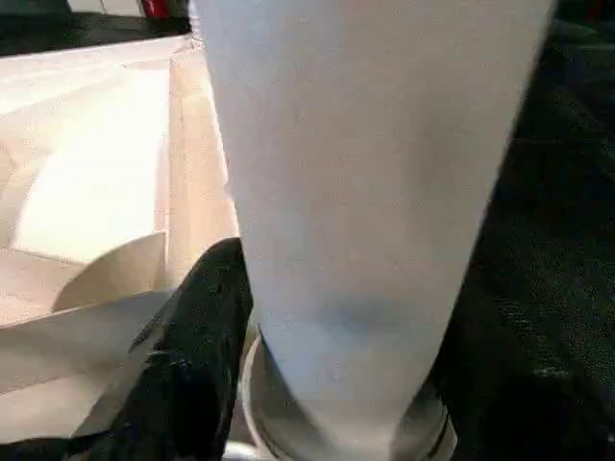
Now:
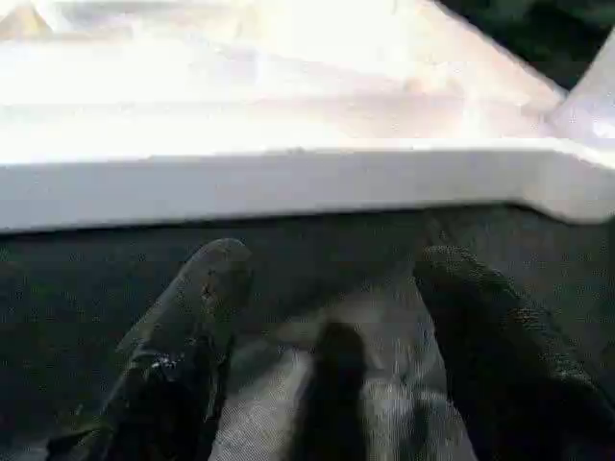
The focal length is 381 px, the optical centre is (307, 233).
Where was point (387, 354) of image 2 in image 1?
out of view
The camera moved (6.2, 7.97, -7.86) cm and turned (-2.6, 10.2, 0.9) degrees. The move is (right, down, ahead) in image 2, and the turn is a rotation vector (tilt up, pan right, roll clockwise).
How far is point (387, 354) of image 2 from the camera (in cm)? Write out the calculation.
In image 1: out of view, so can't triangulate
Depth: about 13.0 cm
